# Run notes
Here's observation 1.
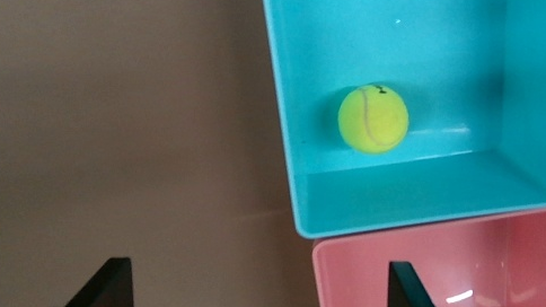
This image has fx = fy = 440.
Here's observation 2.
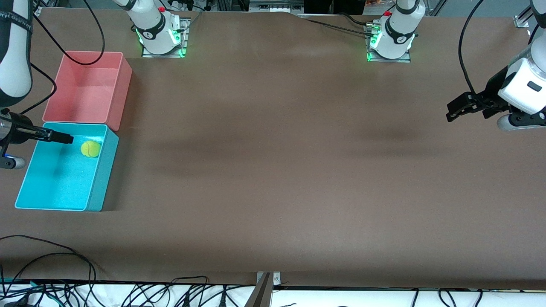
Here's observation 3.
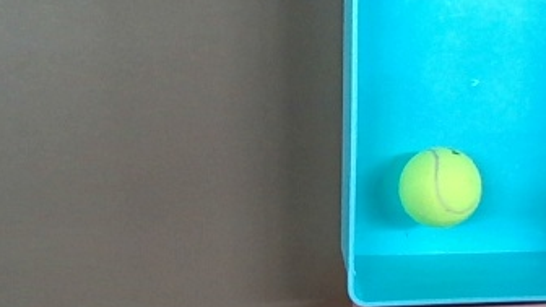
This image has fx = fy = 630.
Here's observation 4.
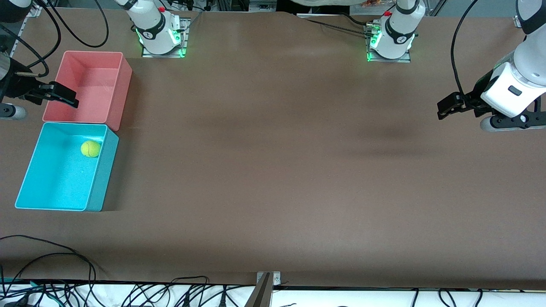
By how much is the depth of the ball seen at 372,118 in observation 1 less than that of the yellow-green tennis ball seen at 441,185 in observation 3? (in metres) 0.099
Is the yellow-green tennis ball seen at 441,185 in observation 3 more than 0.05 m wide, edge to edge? Yes
